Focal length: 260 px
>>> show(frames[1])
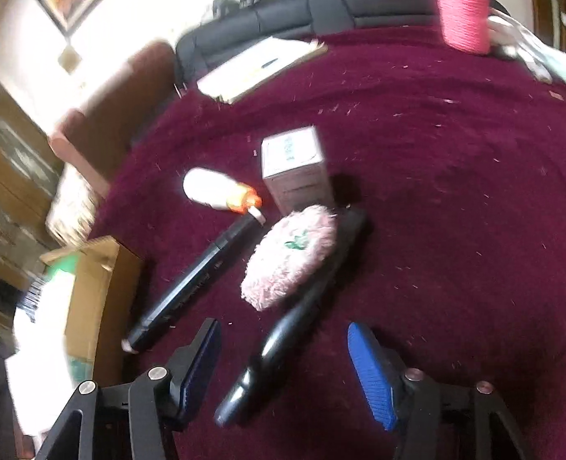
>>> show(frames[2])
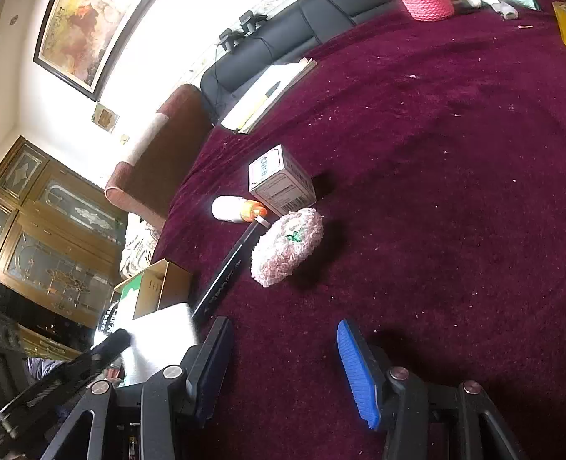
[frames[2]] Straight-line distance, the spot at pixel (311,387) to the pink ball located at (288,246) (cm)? Roughly 8.6 centimetres.
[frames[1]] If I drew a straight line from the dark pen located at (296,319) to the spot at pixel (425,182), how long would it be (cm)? It's about 12.2 centimetres.
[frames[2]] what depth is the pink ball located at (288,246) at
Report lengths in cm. It's about 15.6 centimetres away.
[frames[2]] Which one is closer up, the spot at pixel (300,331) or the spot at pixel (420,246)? The spot at pixel (420,246) sits closer.
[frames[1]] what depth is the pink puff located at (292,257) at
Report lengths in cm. Approximately 11.9 centimetres.
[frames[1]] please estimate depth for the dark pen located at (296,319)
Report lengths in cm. 12.3 centimetres from the camera.
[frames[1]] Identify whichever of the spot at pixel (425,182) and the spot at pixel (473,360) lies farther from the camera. The spot at pixel (425,182) is the more distant one.
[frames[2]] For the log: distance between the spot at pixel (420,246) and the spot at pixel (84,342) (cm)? Around 333.6 centimetres, point to point.
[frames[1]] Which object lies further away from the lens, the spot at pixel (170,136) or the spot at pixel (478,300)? I'd go with the spot at pixel (170,136).
